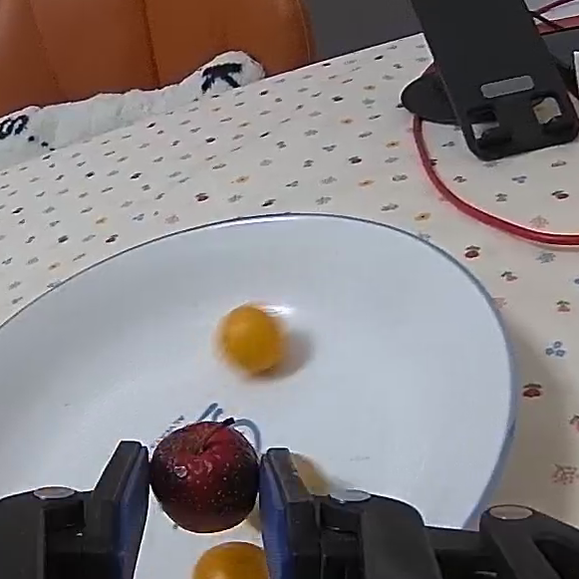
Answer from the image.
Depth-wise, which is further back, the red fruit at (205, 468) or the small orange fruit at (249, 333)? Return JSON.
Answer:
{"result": "small orange fruit"}
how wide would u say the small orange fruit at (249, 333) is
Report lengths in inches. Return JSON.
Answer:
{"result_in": 1.0}
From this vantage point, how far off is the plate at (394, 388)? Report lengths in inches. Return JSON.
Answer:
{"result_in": 9.4}
